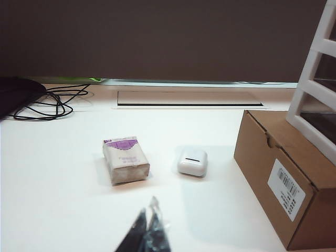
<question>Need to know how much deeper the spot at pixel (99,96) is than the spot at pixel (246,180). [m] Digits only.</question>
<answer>0.223</answer>
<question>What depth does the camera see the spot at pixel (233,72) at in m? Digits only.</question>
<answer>0.684</answer>
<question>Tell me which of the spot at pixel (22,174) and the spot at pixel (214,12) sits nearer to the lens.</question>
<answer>spot at pixel (22,174)</answer>
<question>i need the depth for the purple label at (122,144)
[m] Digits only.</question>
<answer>0.360</answer>
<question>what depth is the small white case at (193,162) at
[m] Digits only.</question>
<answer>0.345</answer>
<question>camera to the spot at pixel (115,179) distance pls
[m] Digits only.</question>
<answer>0.322</answer>
